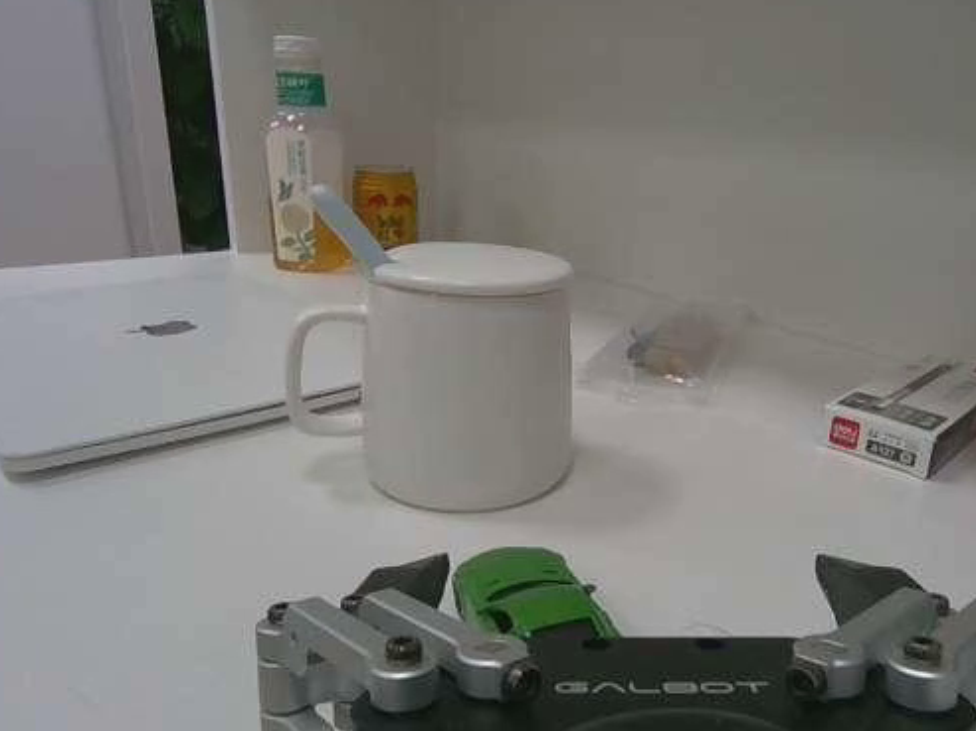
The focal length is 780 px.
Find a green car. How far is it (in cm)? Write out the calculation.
Position in the image: (531, 595)
Opposite edges: (454, 596), (593, 590)
Span in pixels = √((593 - 454)² + (596 - 590)²) = 139 px
Actual span ≈ 4.3 cm
Depth = focal length · actual span / span in pixels = 780 · 4.3 / 139 = 24.1 cm
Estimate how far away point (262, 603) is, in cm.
25.5
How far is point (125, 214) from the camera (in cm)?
196.1
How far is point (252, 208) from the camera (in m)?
0.784
